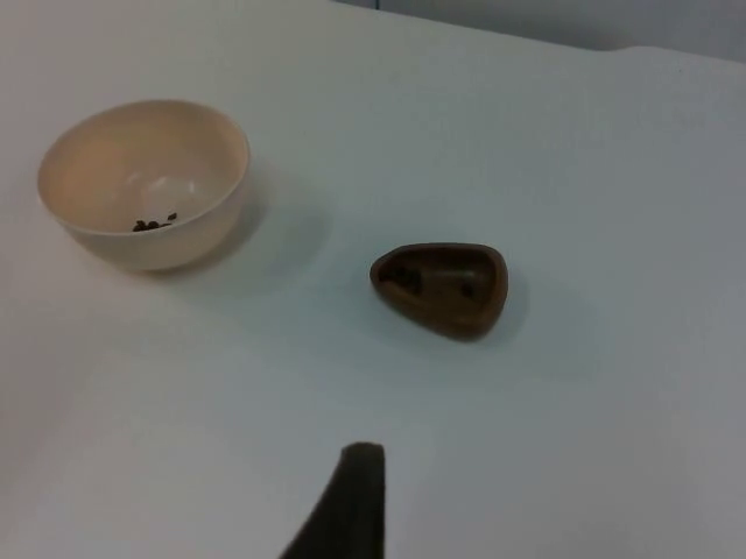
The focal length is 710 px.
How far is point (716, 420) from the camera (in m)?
0.432
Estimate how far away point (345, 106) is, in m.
0.650
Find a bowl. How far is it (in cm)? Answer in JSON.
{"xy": [143, 182], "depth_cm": 56.1}
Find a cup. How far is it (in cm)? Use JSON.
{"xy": [442, 288], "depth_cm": 49.6}
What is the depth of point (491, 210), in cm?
55.7
